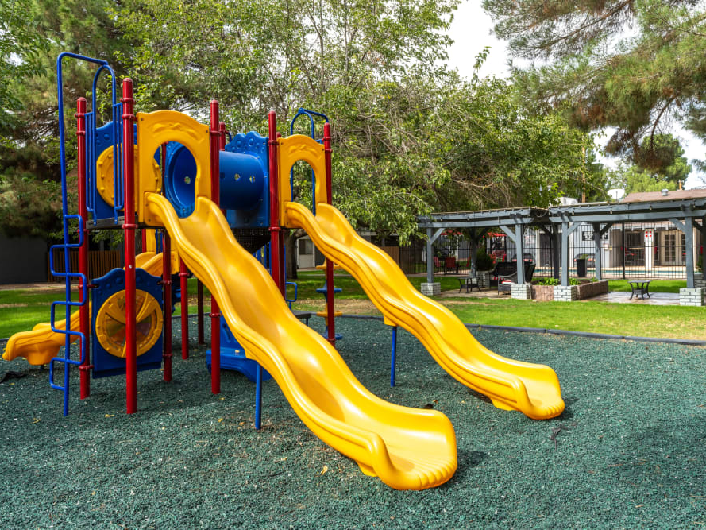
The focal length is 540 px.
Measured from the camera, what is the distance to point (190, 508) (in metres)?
3.20

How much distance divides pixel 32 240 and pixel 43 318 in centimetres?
1590

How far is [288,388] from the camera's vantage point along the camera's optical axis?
151 inches

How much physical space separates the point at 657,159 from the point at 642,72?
3.53 meters

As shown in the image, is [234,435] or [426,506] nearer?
[426,506]

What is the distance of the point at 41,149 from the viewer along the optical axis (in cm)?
1879

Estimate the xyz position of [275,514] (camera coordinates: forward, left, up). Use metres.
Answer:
(3.11, 0.45, -1.44)

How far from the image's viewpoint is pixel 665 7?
918cm

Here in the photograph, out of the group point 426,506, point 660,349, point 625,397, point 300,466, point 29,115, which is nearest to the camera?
point 426,506

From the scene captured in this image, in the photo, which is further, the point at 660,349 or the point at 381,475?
the point at 660,349

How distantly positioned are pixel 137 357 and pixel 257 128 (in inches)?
360

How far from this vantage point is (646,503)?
3.12 m

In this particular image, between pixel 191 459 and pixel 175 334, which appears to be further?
pixel 175 334

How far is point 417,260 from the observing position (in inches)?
1419

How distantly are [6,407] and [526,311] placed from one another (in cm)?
1052

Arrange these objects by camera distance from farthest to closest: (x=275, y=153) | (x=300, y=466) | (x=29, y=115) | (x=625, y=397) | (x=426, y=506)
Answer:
1. (x=29, y=115)
2. (x=275, y=153)
3. (x=625, y=397)
4. (x=300, y=466)
5. (x=426, y=506)

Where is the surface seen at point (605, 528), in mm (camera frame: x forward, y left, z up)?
(2842, -1358, -1417)

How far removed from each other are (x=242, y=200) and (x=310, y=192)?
24.0ft

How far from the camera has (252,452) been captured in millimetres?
4093

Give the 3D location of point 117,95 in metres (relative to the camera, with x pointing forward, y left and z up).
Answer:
(14.78, 6.40, 4.61)

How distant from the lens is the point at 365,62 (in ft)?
48.5

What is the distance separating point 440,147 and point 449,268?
17.5 meters

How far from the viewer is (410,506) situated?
3.20 meters
